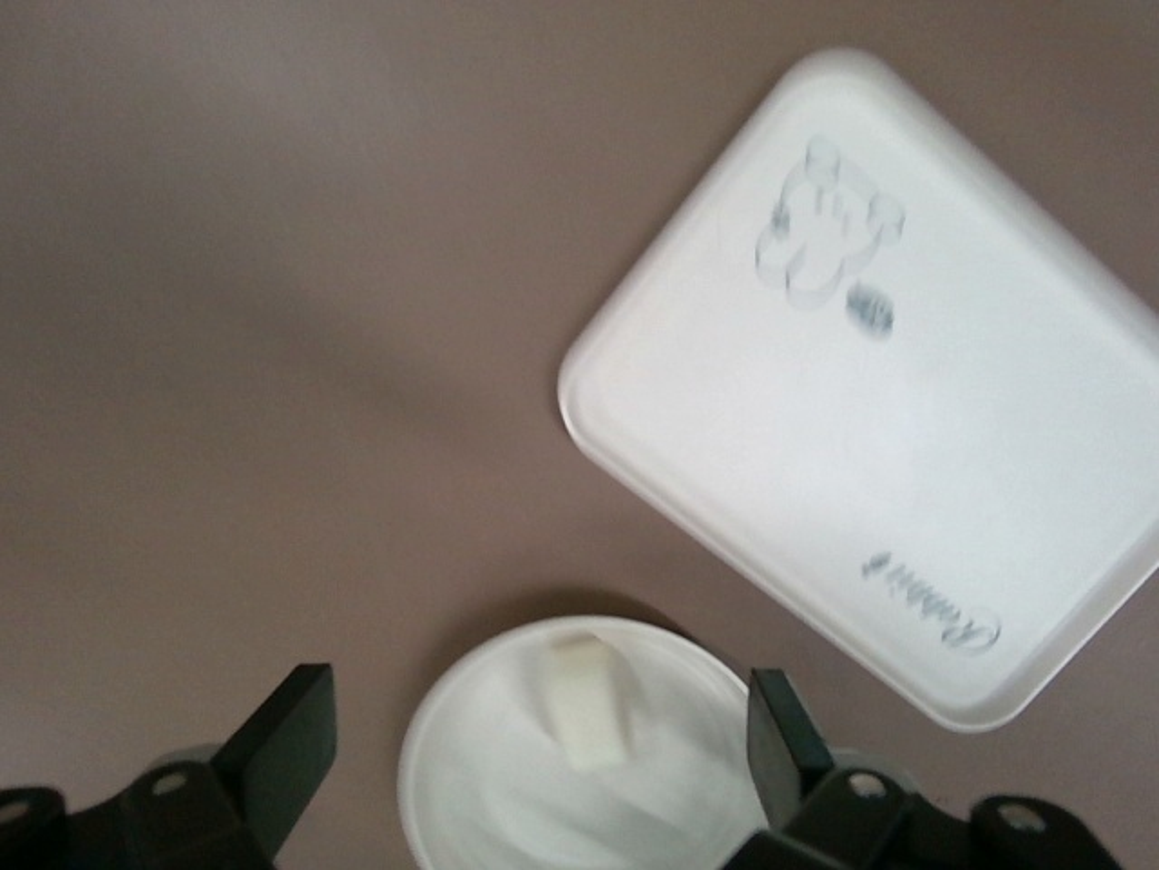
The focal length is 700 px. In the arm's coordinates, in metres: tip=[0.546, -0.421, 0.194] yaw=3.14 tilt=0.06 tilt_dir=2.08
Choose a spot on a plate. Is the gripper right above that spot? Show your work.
Plate: pixel (493, 798)
Going straight down, the gripper lands at: (553, 511)
Offset right in the picture ≈ -0.038 m
Offset up in the picture ≈ -0.160 m
Picture right, in the arm's axes = (cos(yaw), sin(yaw)) = (cos(3.14), sin(3.14)) = (-1.000, 0.002)
Picture up, in the arm's axes = (-sin(yaw), cos(yaw)) = (-0.002, -1.000)
Move = offset right · picture right + offset up · picture up = -0.038 · (-1.000, 0.002) + (-0.160) · (-0.002, -1.000) = (0.038, 0.160) m
New position = tip + move = (0.546, -0.421) + (0.038, 0.160) = (0.584, -0.261) m
Distance to move = √(0.038² + 0.160²) = 0.164 m
Lined up (within 0.02 m)? 0.164 ≥ 0.02, so no
